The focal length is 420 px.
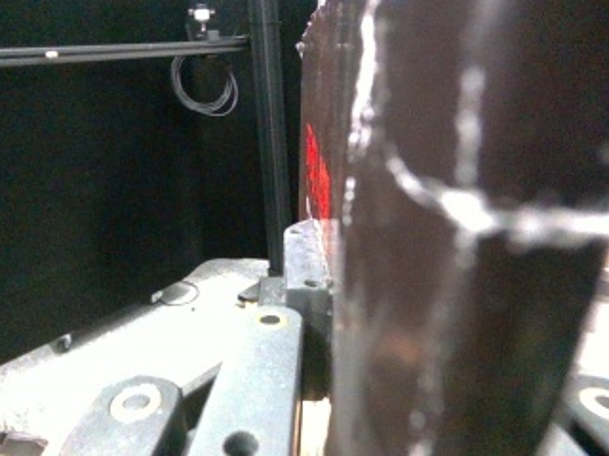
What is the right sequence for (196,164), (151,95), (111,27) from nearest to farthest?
1. (111,27)
2. (151,95)
3. (196,164)

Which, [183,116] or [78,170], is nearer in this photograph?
[78,170]

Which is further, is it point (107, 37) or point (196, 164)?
point (196, 164)

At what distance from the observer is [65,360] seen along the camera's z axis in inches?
59.33

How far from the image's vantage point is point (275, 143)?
157.8 centimetres

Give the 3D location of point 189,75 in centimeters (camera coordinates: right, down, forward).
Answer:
(-41.6, -55.2, 147.2)

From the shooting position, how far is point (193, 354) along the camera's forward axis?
1509 mm

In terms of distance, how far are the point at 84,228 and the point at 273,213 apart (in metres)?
0.698

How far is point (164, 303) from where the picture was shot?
1.831 metres

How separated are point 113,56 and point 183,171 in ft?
1.680

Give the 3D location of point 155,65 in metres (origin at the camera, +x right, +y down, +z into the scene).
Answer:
(-0.507, -0.552, 1.379)

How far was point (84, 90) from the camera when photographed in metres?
1.240

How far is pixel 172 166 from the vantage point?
1.549 m

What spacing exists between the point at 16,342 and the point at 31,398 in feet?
0.634

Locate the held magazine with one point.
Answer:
(461, 208)

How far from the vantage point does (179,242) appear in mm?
1701

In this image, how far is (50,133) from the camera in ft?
3.953

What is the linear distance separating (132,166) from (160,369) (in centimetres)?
72.5
